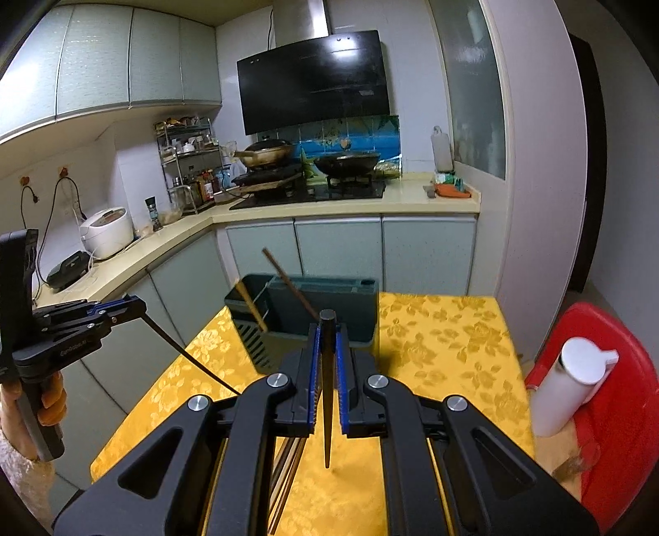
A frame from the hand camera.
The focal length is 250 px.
Operator: The dark green utensil holder at column 354, row 313 to the brown chopstick at column 288, row 284, how far? Answer in cm. Just the number.
Robot: 10
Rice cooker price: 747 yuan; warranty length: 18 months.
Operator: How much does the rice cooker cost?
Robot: The rice cooker costs 747 yuan.
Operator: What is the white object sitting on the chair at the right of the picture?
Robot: A white jug with a handle
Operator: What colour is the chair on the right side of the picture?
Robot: The chair is red.
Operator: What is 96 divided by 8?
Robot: 96 divided by 8 is 12.
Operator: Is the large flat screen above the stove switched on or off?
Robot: It looks switched off.
